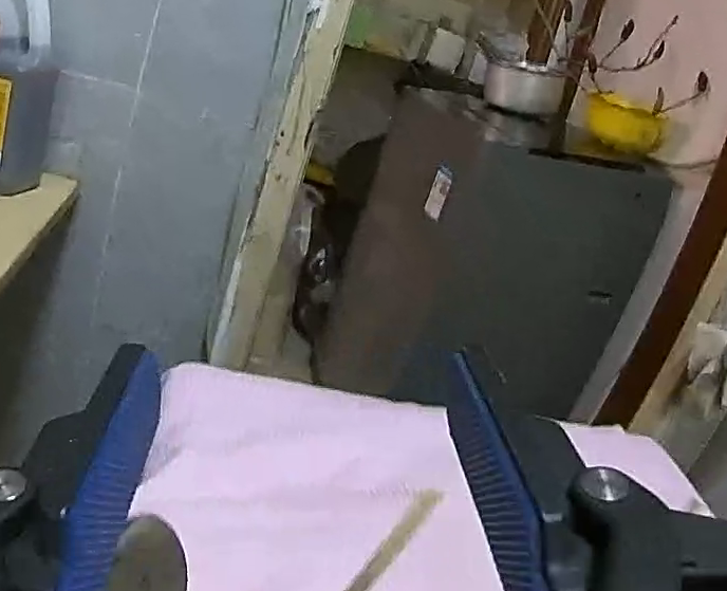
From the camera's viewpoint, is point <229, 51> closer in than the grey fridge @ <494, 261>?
Yes
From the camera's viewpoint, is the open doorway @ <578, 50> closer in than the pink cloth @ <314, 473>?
No
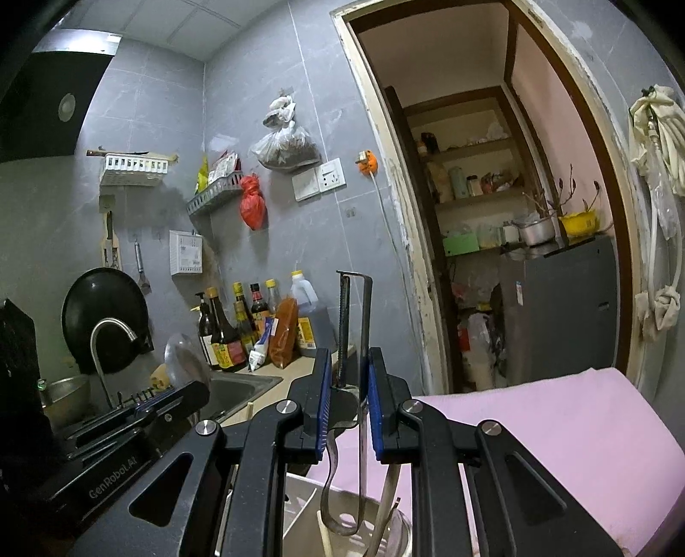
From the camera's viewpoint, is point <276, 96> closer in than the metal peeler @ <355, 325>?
No
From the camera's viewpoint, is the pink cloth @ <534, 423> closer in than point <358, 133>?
Yes
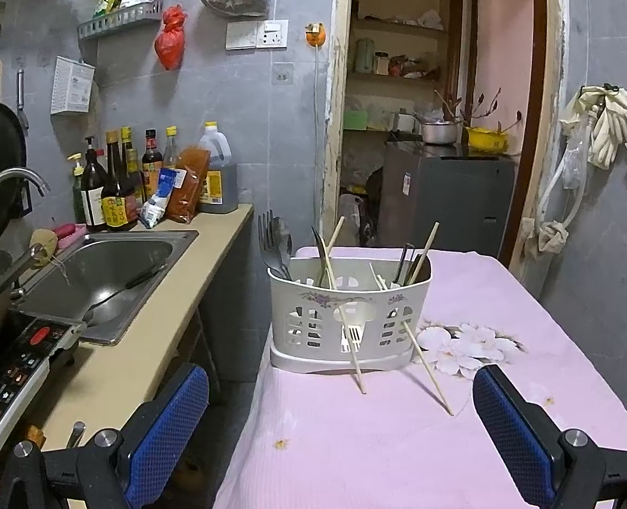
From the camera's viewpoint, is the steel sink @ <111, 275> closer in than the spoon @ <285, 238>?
No
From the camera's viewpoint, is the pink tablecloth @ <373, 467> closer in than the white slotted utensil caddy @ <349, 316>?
Yes
